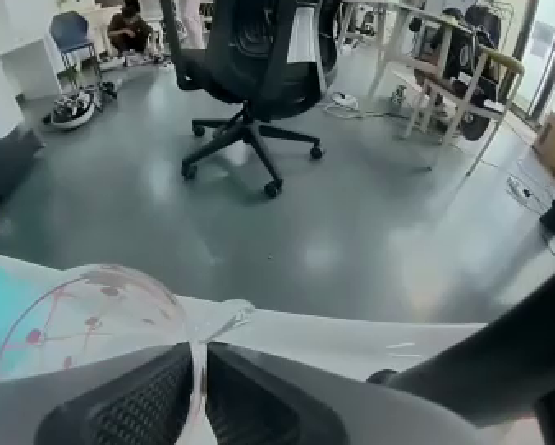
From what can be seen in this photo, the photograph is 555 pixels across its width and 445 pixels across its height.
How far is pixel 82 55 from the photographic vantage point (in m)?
2.305

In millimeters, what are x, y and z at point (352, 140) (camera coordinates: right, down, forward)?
(439, -461, 1420)

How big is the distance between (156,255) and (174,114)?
1120 mm

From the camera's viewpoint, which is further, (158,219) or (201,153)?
(201,153)

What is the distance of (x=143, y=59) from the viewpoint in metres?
2.486

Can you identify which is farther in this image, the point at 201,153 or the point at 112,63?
the point at 112,63

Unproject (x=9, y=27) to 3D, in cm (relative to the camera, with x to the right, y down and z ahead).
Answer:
(-225.4, -187.3, 99.5)

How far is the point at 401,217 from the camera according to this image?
1.044 m

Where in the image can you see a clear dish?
(86, 312)

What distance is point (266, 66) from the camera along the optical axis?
2.128 ft

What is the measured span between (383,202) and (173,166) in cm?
94.7

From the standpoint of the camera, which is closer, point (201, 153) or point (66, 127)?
point (201, 153)

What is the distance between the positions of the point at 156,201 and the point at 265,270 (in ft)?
1.661

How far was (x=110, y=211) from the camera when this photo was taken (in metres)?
0.814

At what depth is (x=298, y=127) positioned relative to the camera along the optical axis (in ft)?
4.747

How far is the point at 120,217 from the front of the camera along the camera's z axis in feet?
2.636

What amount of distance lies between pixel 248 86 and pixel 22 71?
265.5cm

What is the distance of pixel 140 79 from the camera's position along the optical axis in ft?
6.425
